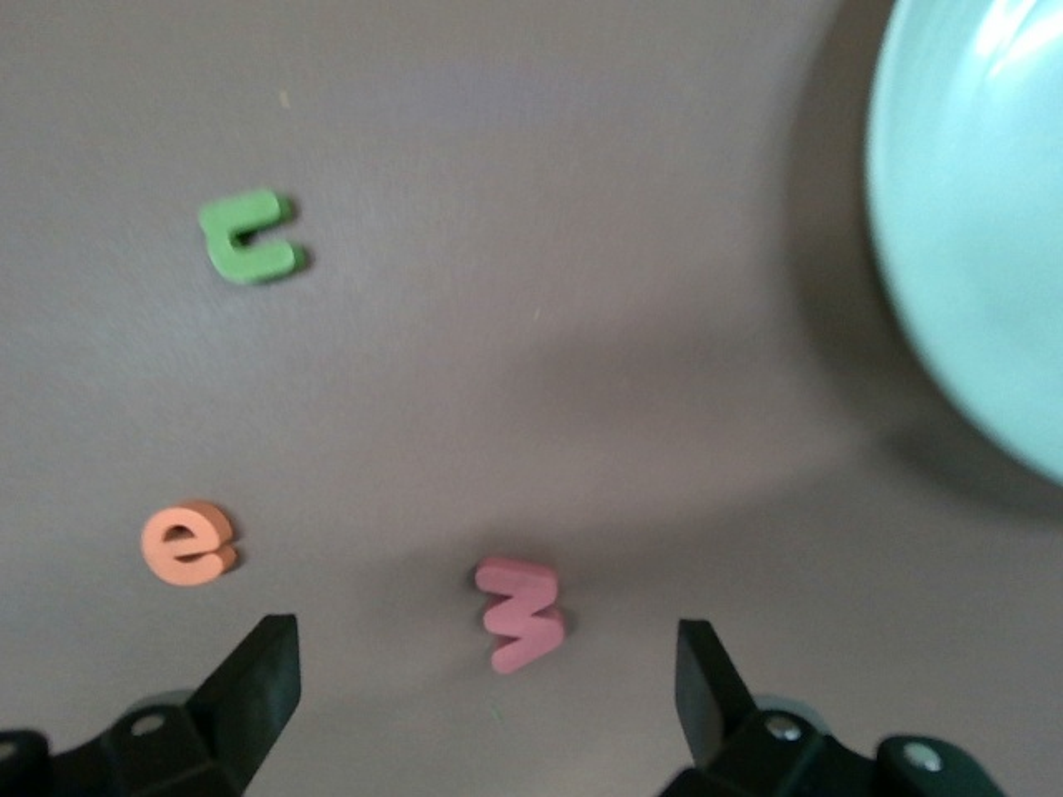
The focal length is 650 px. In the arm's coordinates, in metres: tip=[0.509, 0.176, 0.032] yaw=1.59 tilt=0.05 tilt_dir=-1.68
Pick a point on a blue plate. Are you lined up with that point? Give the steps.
Blue plate: pixel (965, 133)
Where the gripper would land: (505, 581)
Gap right in the image: about 0.128 m
Gap up in the image: about 0.129 m
Image right, in the arm's axes = (cos(yaw), sin(yaw)) = (cos(1.59), sin(1.59)) = (-0.019, 1.000)
Image up, in the arm's axes = (-sin(yaw), cos(yaw)) = (-1.000, -0.019)
Move = gap right * image right + gap up * image up = 0.128 * (-0.019, 1.000) + 0.129 * (-1.000, -0.019) = (-0.131, 0.126) m
Target = tip + move = (0.509, 0.176) + (-0.131, 0.126) = (0.378, 0.302) m
Distance to move = sqrt((-0.131)^2 + 0.126^2) = 0.182 m
Lined up (within 0.02 m)? 0.182 >= 0.02, so no
